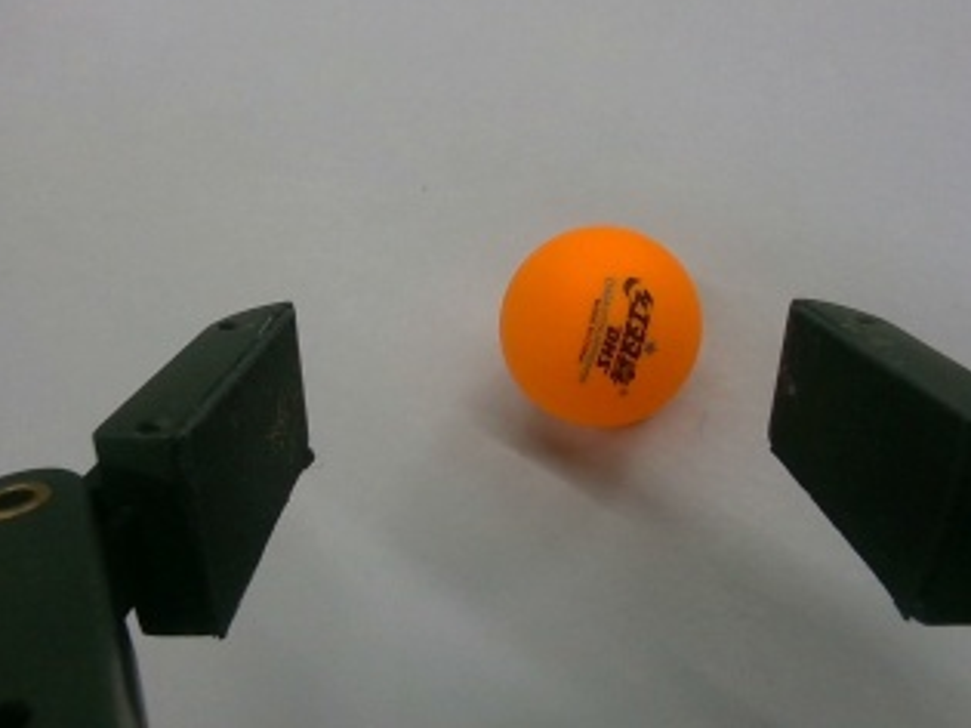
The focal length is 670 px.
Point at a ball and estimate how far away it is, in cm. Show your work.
Position in the image: (599, 328)
Edge pixels: (500, 326), (701, 326)
Size in the image = 701 - 500 = 201 px
Real size ≈ 3.7 cm
Depth = focal length · real size / size in the image = 670 · 3.7 / 201 = 12.3 cm
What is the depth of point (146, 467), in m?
0.068
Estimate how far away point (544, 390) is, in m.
0.126
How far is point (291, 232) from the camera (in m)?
0.186
